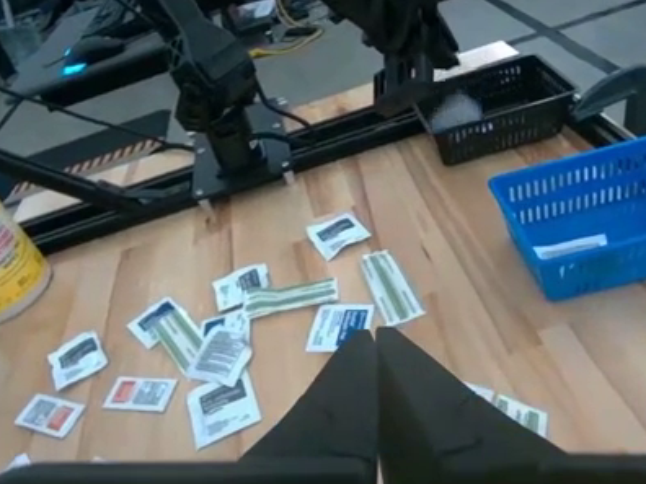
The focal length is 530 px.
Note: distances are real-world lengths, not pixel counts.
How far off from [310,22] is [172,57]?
3.402 m

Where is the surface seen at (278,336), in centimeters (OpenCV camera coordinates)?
(-3.8, 8.1, 45.0)

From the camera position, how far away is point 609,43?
246.9 centimetres

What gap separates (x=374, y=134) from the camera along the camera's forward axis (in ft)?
2.090

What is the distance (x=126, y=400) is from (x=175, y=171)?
0.341 m

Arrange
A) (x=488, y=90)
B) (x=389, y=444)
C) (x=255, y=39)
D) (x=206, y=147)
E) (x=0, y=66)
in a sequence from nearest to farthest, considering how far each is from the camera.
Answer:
(x=389, y=444)
(x=488, y=90)
(x=206, y=147)
(x=255, y=39)
(x=0, y=66)

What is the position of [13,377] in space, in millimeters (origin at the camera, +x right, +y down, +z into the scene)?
(-297, 130, 500)

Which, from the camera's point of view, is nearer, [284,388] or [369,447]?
[369,447]

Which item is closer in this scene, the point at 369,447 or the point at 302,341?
the point at 369,447

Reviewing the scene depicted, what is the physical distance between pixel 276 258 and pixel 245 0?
2.442 feet

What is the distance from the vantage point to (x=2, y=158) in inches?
22.73

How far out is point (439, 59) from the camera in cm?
48.6

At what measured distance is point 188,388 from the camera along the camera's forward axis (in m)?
0.430

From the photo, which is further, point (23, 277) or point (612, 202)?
point (23, 277)

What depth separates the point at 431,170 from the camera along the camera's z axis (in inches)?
22.64

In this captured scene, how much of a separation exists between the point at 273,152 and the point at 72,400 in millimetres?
344

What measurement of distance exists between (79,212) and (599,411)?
61.6cm

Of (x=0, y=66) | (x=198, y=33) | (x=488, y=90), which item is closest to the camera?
(x=198, y=33)

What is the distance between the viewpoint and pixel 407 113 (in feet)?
2.156

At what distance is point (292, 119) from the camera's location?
2.360 ft

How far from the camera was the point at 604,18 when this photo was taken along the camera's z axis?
2.671 metres

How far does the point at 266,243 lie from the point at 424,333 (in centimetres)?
21.0

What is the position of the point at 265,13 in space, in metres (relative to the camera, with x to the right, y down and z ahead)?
(-0.395, -1.556, 3.649)
